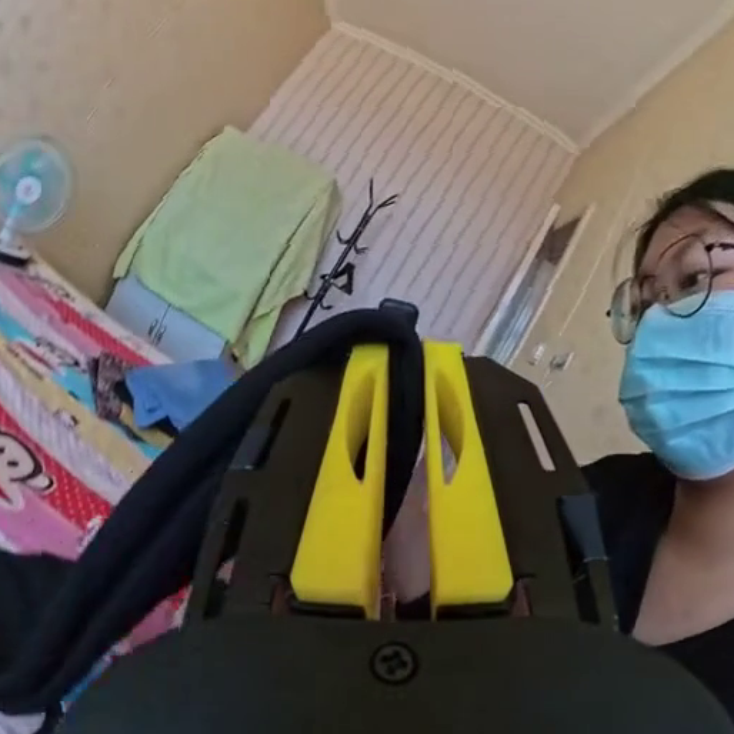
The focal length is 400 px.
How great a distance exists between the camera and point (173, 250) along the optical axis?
1997 mm

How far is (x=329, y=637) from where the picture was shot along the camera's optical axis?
0.166 feet

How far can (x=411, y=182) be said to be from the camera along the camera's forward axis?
2291 millimetres

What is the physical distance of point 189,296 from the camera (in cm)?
200.0

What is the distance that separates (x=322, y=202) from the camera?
6.948 ft

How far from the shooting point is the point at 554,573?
2.39 inches

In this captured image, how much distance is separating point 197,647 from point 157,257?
2314mm

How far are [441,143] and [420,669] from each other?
268.4 cm

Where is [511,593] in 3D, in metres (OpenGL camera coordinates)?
(0.024, -0.039, -0.061)

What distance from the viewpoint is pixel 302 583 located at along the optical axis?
64 mm

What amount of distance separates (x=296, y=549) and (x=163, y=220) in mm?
2372

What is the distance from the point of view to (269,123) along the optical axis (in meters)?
2.259

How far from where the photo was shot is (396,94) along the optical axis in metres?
2.245

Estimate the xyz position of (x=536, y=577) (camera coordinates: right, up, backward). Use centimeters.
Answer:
(2.8, -3.7, -6.1)

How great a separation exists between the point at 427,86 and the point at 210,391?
2393mm

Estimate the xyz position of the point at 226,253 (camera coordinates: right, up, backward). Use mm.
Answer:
(-755, 591, -2038)
